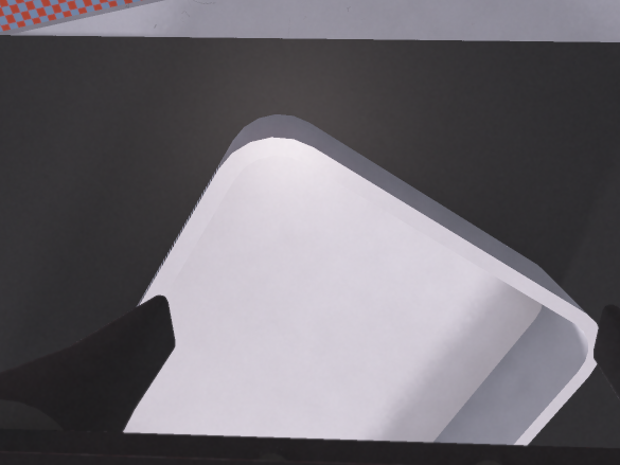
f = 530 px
- Looking at this photo, what's the depth of the bin at (352, 308) (m)?
- Maybe 0.283 m.
- How far from point (426, 435) is the bin at (352, 308) (m)?
- Roughly 0.102 m in a straight line.
- Okay, point (450, 14) versus point (134, 287): which one's closer to the camera?
- The closer one is point (450, 14).
- What's the range from the camera to point (426, 435) (m)?
- I'd estimate 0.318 m.
